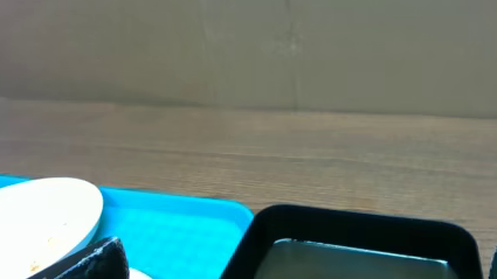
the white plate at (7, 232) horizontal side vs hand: left
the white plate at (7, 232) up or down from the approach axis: down
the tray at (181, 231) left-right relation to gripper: left
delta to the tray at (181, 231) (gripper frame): left: 0.128 m, then down: 0.193 m, then forward: 0.230 m
